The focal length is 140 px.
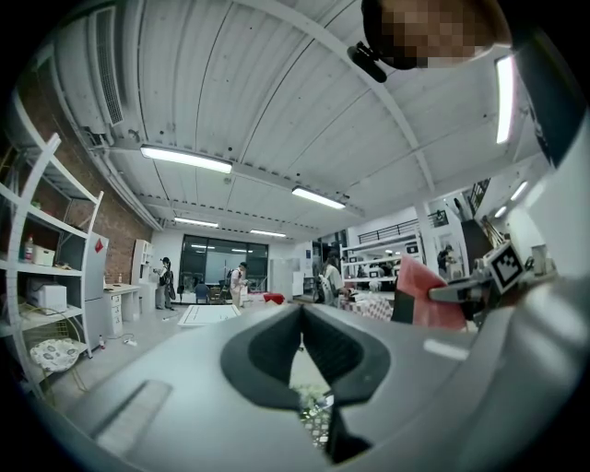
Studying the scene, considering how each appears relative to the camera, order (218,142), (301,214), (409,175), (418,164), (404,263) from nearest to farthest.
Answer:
(404,263) → (218,142) → (418,164) → (409,175) → (301,214)

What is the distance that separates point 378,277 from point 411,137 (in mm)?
2665

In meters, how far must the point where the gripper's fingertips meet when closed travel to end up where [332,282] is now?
1.876

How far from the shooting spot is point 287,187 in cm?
234.2

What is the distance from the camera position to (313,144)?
1.705 meters

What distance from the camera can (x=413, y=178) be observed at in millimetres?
2228

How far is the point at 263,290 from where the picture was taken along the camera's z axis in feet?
16.003

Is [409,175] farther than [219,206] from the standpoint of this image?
No

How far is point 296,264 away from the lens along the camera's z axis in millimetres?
5673

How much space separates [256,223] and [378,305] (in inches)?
140.08

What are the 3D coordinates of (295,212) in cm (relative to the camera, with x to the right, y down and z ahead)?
(-6.7, -62.5, 380.8)

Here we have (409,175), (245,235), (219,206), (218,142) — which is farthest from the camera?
(245,235)

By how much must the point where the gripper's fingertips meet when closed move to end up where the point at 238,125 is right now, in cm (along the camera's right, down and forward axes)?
(-73.2, -138.4, 124.3)

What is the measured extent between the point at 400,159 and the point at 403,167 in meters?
0.273

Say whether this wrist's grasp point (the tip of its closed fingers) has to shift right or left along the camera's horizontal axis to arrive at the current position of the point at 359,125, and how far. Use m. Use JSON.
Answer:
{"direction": "right", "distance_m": 0.764}

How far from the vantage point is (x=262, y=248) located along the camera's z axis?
5.200 m

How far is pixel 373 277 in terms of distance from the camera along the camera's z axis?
113.09 inches

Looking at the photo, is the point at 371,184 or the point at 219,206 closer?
the point at 371,184

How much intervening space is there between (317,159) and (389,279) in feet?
8.670

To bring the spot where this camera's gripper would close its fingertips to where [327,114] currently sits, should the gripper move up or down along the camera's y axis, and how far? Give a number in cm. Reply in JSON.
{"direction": "up", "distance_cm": 143.9}

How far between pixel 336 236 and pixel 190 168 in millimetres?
5644

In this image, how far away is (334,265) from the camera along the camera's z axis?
1.992m

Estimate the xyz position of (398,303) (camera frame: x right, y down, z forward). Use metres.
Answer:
(1.039, 0.711, 1.158)

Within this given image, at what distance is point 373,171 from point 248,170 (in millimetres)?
2148

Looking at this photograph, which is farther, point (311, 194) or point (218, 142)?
point (311, 194)

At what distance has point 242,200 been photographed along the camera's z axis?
3.091 m

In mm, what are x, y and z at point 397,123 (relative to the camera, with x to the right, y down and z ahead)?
(1261, -1405, 1239)
